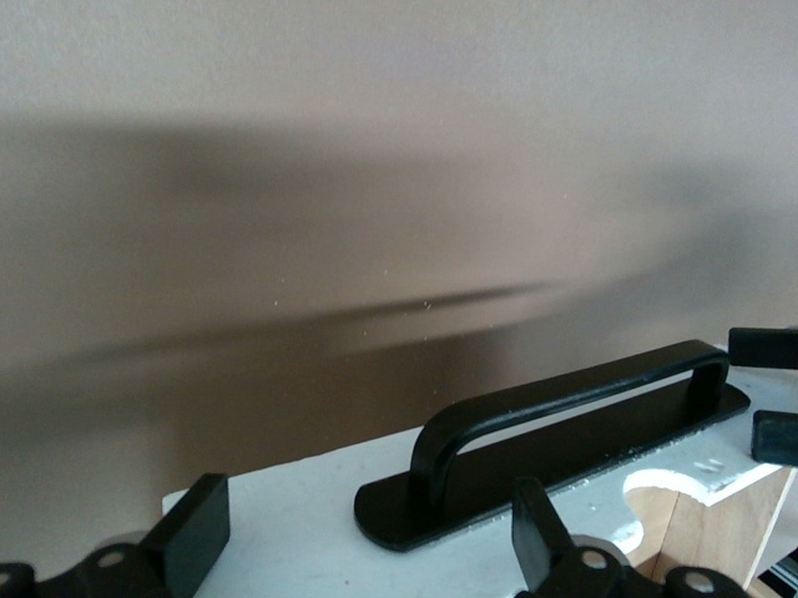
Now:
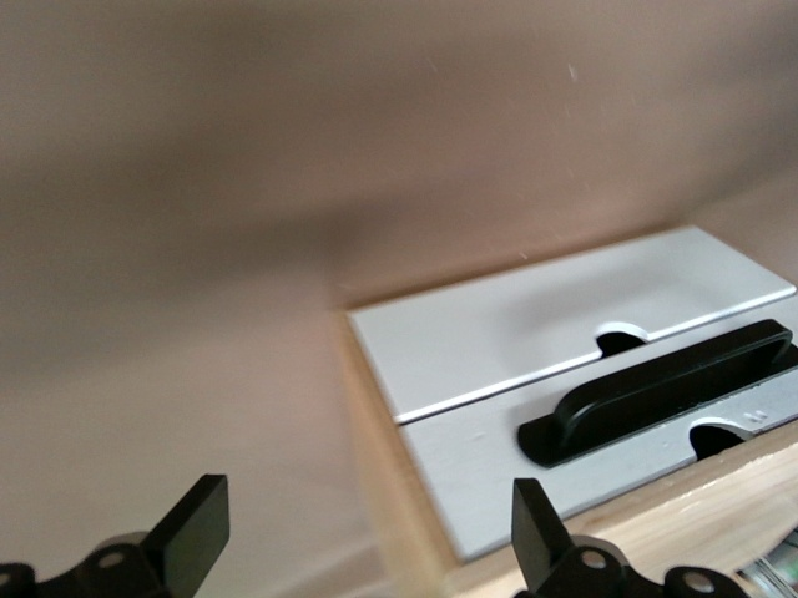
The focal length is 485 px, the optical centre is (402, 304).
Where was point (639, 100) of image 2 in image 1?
[494, 331]
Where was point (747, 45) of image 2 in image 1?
[585, 286]
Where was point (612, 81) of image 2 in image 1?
[467, 317]
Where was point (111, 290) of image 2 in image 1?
out of view
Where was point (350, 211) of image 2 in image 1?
[182, 451]
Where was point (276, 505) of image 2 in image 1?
out of view
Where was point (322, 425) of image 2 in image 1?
out of view
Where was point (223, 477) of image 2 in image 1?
on the gripper
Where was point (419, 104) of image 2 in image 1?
[263, 344]
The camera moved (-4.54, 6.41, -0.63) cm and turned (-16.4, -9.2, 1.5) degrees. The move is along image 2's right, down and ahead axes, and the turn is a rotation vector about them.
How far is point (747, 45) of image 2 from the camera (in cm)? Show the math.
Same point in image 1: (585, 286)
Lens distortion: small
With the camera's turn undone = (585, 286) rotated by (16.4, 9.2, -1.5) degrees = (693, 127)
Disparity in y = 127 - 45 = 82 px
Pixels from centre = 127 - 304 = -177 px
Depth = (focal length * move down - pixels from centre * move ahead) / disparity = (485 * 6.41 - (-177) * (-0.63)) / 82 = (3108.85 - 111.51) / 82 = 2997.34 / 82 = 36.6 cm
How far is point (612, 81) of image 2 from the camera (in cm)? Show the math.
Same point in image 1: (467, 317)
Lens distortion: small
With the camera's turn undone = (467, 317) rotated by (16.4, 9.2, -1.5) degrees = (552, 170)
Disparity in y = 170 - 81 = 89 px
Pixels from centre = 170 - 304 = -134 px
Depth = (focal length * move down - pixels from centre * move ahead) / disparity = (485 * 6.41 - (-134) * (-0.63)) / 89 = (3108.85 - 84.42) / 89 = 3024.43 / 89 = 34.0 cm
